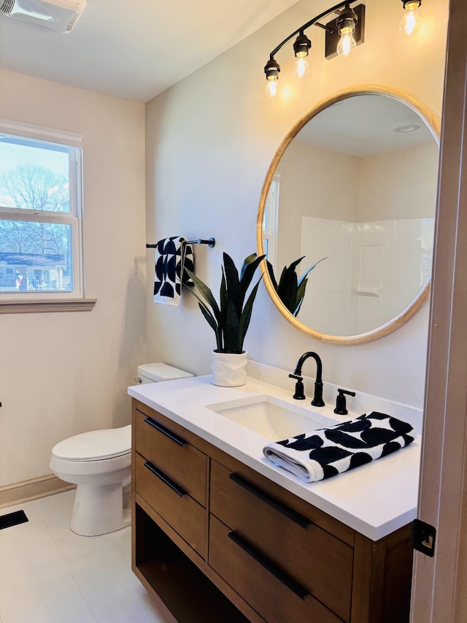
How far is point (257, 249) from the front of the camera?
205cm

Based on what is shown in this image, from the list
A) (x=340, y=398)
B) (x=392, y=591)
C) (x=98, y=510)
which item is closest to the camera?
(x=392, y=591)

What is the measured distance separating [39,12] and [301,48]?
111cm

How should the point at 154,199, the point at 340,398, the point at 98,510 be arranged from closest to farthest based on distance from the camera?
the point at 340,398 → the point at 98,510 → the point at 154,199

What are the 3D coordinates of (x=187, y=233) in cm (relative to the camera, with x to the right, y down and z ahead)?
(-27, -46, 257)

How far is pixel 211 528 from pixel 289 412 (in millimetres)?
524

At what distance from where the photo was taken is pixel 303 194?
1838 millimetres

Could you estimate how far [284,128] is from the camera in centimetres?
188

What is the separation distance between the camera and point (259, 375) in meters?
2.06

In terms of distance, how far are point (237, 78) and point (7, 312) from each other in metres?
1.82

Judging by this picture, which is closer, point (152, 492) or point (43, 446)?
point (152, 492)

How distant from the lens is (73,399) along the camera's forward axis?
2803 millimetres

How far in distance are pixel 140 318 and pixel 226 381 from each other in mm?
1304

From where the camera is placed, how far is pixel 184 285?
2.53 metres

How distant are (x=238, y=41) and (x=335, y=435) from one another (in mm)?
1904

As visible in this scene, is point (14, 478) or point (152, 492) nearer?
point (152, 492)

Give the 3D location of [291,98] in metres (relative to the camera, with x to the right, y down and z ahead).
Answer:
(0.25, -0.91, 1.84)

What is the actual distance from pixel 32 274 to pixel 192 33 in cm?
162

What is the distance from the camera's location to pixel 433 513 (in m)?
0.70

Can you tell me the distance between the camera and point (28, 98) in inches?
99.6

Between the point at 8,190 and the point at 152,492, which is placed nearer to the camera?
the point at 152,492

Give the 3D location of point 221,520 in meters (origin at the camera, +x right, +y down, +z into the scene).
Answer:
(-0.04, 0.65, 1.34)

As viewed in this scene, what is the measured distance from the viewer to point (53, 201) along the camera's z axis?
2.71 m
